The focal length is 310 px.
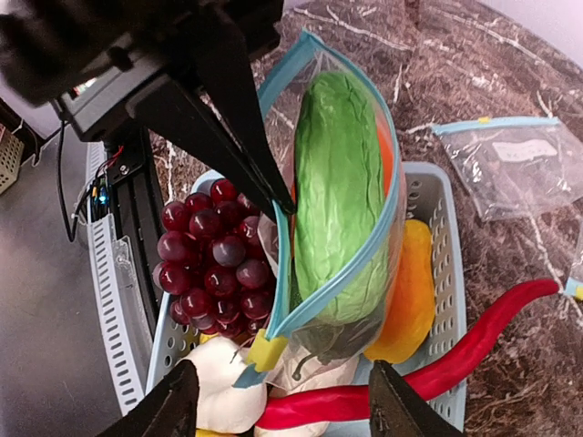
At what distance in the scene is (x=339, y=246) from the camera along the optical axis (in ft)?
0.390

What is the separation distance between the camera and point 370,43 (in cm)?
43.4

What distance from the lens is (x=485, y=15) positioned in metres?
0.425

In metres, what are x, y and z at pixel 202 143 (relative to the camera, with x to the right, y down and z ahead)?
(-0.029, -0.027, 0.107)

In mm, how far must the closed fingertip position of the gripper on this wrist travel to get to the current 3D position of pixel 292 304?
31

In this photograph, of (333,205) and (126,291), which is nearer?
(333,205)

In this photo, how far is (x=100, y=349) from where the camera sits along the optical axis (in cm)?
29.9

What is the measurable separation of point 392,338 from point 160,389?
178 mm

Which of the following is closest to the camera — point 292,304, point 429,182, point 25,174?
point 292,304

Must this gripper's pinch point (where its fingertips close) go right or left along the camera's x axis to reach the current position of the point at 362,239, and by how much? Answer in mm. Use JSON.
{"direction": "right", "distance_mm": 30}

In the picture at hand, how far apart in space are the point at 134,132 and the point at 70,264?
22.5 centimetres

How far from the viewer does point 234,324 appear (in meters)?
0.203

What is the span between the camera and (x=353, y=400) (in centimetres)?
15.9

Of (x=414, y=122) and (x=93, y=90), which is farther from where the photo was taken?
(x=414, y=122)

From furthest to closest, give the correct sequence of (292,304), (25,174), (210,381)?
(25,174), (210,381), (292,304)

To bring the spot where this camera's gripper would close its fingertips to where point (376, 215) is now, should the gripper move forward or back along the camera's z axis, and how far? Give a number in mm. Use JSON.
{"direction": "forward", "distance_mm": 25}

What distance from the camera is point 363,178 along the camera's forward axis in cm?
12.1

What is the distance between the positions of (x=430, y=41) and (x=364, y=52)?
0.381 ft

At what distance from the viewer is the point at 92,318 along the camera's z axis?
1.053 ft

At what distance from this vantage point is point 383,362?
0.090 m

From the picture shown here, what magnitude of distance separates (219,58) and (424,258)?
204 millimetres

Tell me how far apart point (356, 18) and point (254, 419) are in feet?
1.979

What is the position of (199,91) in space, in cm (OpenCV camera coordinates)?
(-3.1, -4.7, 10.5)

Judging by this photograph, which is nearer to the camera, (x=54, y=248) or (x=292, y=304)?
(x=292, y=304)

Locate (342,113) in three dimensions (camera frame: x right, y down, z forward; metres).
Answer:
(0.026, -0.046, 0.128)

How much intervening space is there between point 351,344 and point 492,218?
22.1cm

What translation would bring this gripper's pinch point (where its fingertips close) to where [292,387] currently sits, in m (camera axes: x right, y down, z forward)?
(0.006, 0.063, 0.100)
